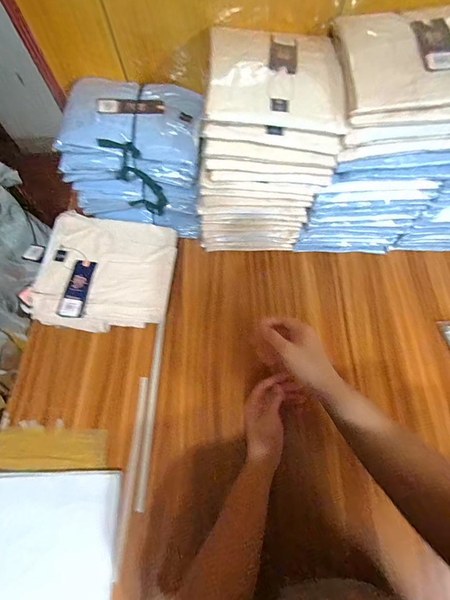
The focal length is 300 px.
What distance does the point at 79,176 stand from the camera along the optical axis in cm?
57.3

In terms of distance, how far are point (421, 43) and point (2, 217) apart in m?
1.367

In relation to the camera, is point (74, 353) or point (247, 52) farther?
point (74, 353)

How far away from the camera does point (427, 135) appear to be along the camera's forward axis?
447 mm

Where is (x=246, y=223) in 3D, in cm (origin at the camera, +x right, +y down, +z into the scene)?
(4.5, -16.2, 62.8)

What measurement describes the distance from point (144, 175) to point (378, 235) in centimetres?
50.2

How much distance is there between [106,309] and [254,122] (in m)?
0.407

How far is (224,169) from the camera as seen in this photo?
512 mm

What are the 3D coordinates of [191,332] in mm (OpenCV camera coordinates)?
(-73, 71, 641)

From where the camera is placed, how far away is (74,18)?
51.4 centimetres

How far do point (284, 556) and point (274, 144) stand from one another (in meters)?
0.683

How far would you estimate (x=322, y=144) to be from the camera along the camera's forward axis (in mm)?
461

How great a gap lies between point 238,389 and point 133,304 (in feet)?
0.862

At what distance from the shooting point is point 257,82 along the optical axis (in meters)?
0.434

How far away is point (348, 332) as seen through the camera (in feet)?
2.061

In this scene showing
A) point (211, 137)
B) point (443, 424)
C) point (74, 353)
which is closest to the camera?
point (211, 137)

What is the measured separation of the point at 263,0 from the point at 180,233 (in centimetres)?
44.1

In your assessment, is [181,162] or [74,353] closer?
[181,162]

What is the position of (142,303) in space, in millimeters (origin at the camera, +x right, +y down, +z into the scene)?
(-159, 7, 575)

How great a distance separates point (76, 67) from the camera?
0.578m

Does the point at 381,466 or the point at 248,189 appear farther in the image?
the point at 248,189

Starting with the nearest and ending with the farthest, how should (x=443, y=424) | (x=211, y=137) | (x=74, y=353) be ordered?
(x=211, y=137)
(x=443, y=424)
(x=74, y=353)

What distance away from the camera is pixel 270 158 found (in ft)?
1.610
